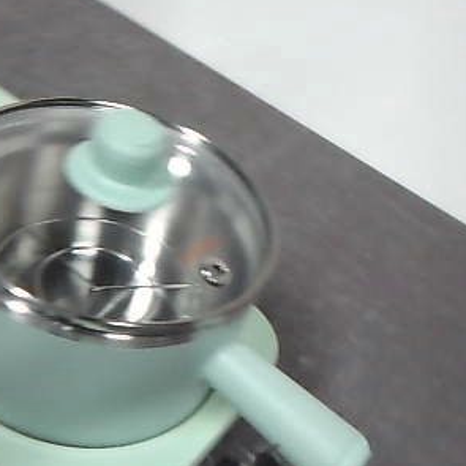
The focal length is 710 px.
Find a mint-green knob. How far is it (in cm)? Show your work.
Location: (116, 168)
Endpoints: (104, 204), (148, 115)
Size in pixels = √((148 − 104)² + (204 − 115)²) = 99 px
Actual size ≈ 4.4 cm
Depth = focal length × actual size ÷ size in pixels = 710 × 4.4 ÷ 99 = 31.6 cm
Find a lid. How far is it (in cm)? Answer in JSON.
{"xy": [52, 220], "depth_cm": 37.3}
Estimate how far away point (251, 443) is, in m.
0.447
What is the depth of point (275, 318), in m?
0.531
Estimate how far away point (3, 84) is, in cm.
62.7
